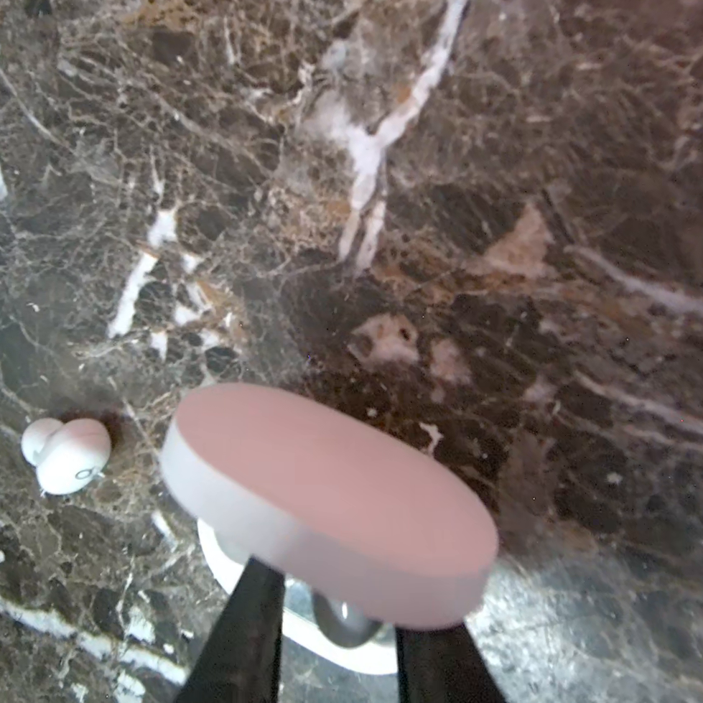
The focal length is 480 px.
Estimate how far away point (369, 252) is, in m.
0.12
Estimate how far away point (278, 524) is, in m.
0.07
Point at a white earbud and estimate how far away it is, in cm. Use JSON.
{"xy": [64, 449], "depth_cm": 12.9}
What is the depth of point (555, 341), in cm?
10.5
